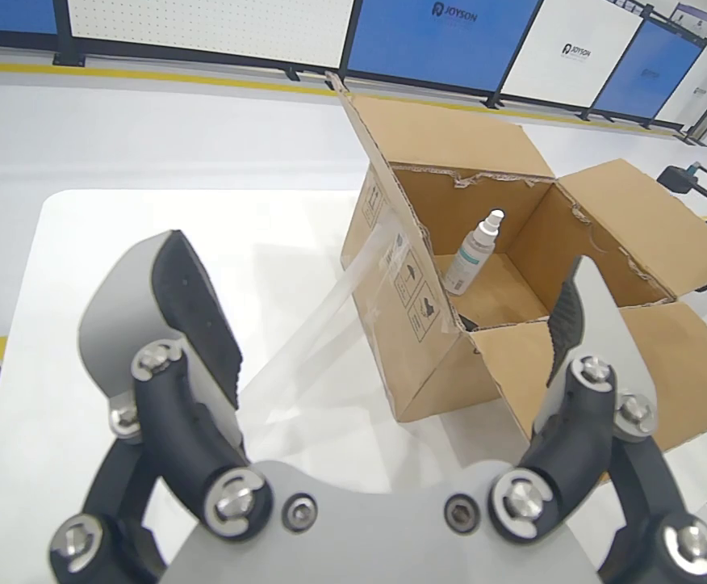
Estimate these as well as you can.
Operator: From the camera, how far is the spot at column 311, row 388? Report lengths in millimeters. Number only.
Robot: 415
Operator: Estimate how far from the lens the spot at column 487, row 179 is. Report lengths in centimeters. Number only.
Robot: 49
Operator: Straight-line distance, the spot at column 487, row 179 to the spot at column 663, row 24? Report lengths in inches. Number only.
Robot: 170
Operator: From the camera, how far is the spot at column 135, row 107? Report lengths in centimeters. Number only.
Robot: 177
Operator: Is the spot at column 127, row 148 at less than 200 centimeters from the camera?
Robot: Yep.
